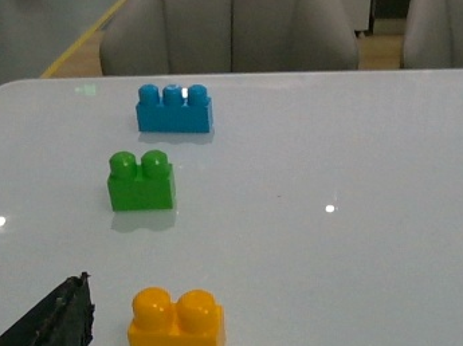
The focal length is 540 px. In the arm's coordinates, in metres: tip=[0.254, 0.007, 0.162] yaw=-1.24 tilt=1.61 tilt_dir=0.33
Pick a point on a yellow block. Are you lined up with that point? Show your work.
Yellow block: pixel (176, 330)
Where the gripper would land if lowered vertically: below the image
Offset right in the image: about -0.052 m
Offset up in the image: about 0.190 m
Image right, in the arm's axes = (cos(yaw), sin(yaw)) = (cos(-1.24), sin(-1.24)) = (0.325, -0.946)
Image up, in the arm's axes = (-sin(yaw), cos(yaw)) = (0.946, 0.325)
Move = offset right * image right + offset up * image up = -0.052 * (0.325, -0.946) + 0.190 * (0.946, 0.325) = (0.163, 0.111) m
Target = tip + move = (0.254, 0.007) + (0.163, 0.111) = (0.417, 0.118) m
Distance to move = sqrt(0.163^2 + 0.111^2) = 0.197 m
Lined up (within 0.02 m)? 0.197 >= 0.02, so no
